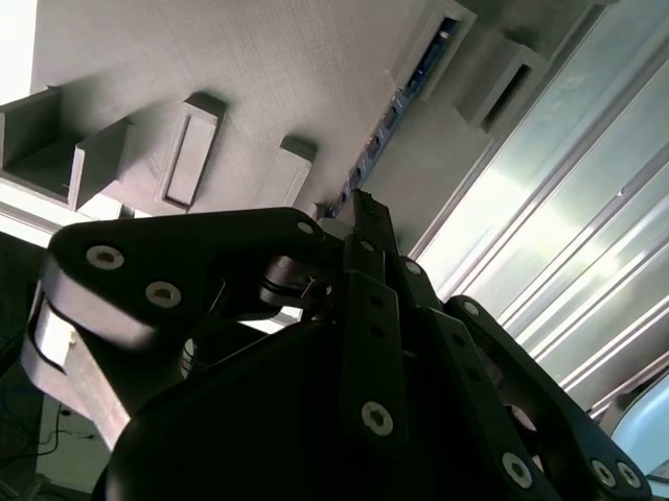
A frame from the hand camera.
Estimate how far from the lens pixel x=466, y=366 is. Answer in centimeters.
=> 8.8
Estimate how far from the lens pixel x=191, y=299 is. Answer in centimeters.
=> 7.8
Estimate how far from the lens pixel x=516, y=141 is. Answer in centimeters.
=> 20.5
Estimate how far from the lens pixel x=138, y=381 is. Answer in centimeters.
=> 7.1
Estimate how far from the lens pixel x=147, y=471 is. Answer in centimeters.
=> 5.2
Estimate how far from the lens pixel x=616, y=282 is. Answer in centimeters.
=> 24.8
